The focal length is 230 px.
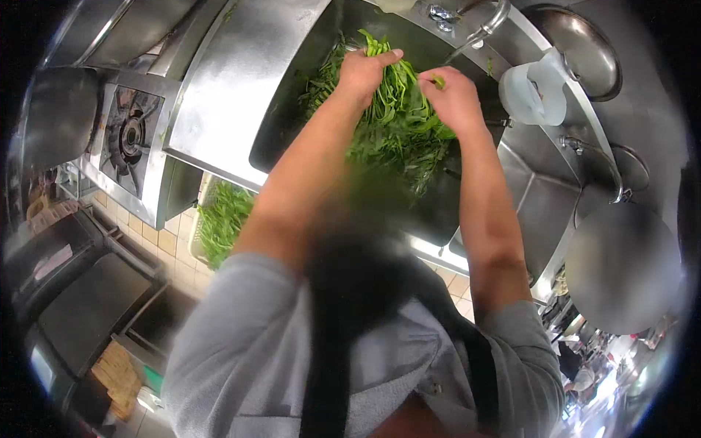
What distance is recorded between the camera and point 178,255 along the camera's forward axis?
1319 mm

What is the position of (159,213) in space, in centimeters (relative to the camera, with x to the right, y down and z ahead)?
(-54.7, -1.7, 47.8)

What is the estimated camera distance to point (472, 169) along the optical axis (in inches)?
11.43

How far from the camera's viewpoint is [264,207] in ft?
0.884

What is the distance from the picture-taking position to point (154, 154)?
0.391 m

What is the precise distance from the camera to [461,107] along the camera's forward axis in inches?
10.93

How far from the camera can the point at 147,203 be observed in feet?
1.412

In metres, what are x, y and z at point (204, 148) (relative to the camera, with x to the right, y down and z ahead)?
(-0.319, -0.155, 0.404)

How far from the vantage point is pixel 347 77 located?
0.942ft

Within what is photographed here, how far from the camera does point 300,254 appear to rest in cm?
26.3

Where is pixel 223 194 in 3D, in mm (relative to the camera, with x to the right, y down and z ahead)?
(-387, -74, 610)

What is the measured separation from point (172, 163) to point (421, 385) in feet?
2.225

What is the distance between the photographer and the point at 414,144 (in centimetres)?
69.3

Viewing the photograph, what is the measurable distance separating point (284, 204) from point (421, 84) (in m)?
0.289
